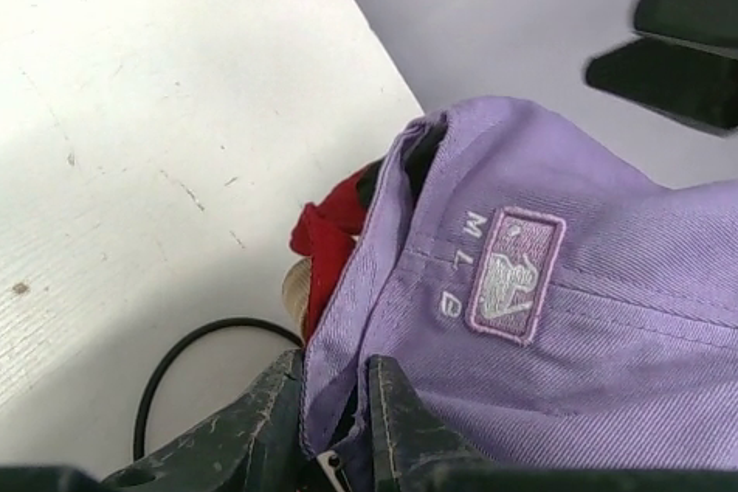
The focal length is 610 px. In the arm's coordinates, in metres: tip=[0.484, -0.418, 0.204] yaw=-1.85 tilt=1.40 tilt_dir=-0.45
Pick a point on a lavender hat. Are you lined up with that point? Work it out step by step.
Lavender hat: pixel (591, 317)
Where the gripper would land, going straight down: (65, 463)
Gap right in the picture ~ 0.027 m
Gap up in the picture ~ 0.006 m
Picture right, in the arm's axes = (cos(yaw), sin(yaw)) = (cos(-1.85), sin(-1.85)) = (-0.276, -0.961)
Picture up, in the arm's axes = (-sin(yaw), cos(yaw)) = (0.961, -0.276)
Move = gap right * picture right + gap up * picture up = 0.027 * (-0.276, -0.961) + 0.006 * (0.961, -0.276) = (-0.002, -0.028) m
Goal = tip + move = (0.484, -0.418) + (-0.002, -0.028) = (0.482, -0.446) m
Length of the move = sqrt((-0.002)**2 + (-0.028)**2) = 0.028 m
Lined up (within 0.02 m)? 0.028 >= 0.02, so no
